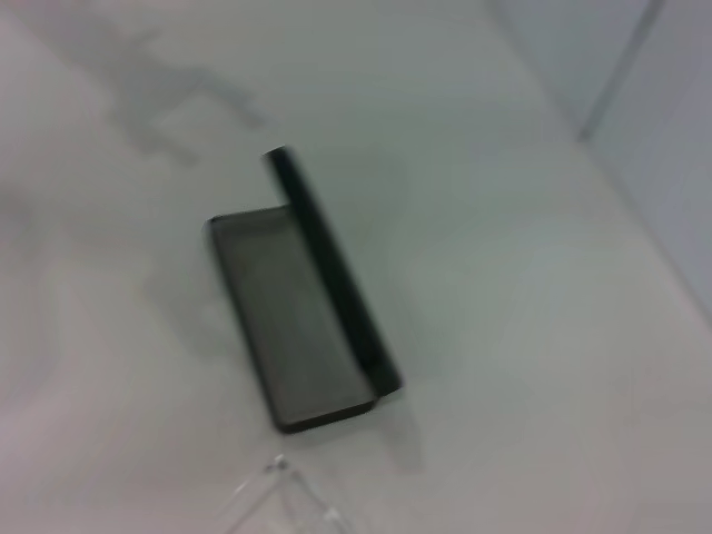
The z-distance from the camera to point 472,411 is 44.5 cm.
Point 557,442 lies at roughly 44.5 cm from the camera.
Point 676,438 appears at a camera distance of 46.7 cm.
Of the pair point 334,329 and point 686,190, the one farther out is point 686,190.
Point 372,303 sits 47.9 cm from the camera.
